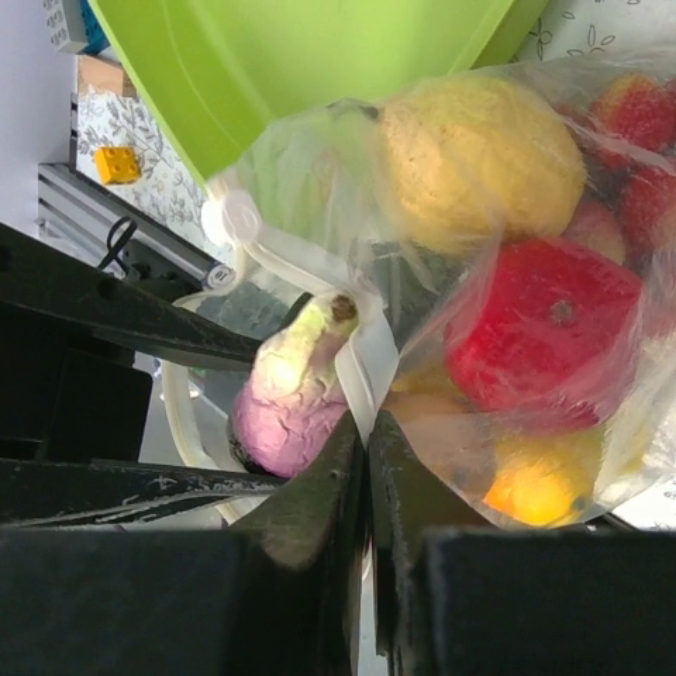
Q1. If objects were handed over in order from the top of the image to the bottom, which of the red fruit at (537, 324) or the yellow fruit at (473, 134) would be handed over last?
[A] the red fruit
[B] the yellow fruit
A1. [A] the red fruit

Q2. Which half of the photo should I crop off to remove the red fruit at (537, 324), right or left?
[A] right
[B] left
A2. [A] right

